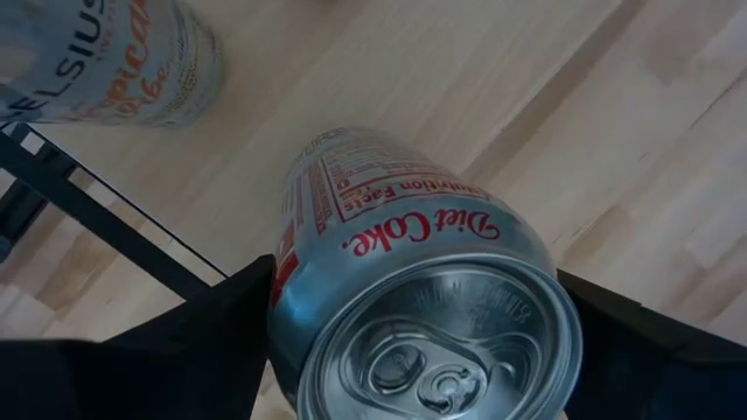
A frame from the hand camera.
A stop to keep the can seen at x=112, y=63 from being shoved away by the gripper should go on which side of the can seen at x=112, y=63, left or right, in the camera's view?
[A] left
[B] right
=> [A] left
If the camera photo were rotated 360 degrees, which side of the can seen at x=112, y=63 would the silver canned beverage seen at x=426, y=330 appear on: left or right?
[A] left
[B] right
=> [B] right
